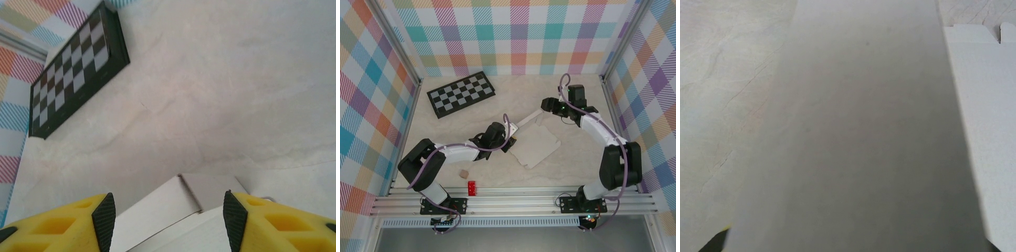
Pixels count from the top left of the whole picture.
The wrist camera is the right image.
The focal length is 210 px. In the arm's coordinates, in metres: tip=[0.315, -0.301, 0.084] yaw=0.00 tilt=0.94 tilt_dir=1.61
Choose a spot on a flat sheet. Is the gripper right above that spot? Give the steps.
Flat sheet: at (989, 131)
Going straight down, the gripper lands at: (851, 216)
Error right in the picture: about 0.118 m
Error up in the picture: about 0.063 m
Picture right, in the arm's axes = (cos(yaw), sin(yaw)) = (cos(0.00), sin(0.00)) = (1.000, 0.000)
Picture up, in the arm's axes = (-sin(yaw), cos(yaw)) = (0.000, 1.000)
Move = error right * picture right + error up * picture up = 0.118 * (1.000, 0.000) + 0.063 * (0.000, 1.000) = (0.118, 0.063) m
Target = tip + move = (0.315, -0.301) + (0.118, 0.063) = (0.433, -0.238) m
Distance to move = sqrt(0.118^2 + 0.063^2) = 0.134 m
Lined up (within 0.02 m)? 0.134 >= 0.02, so no
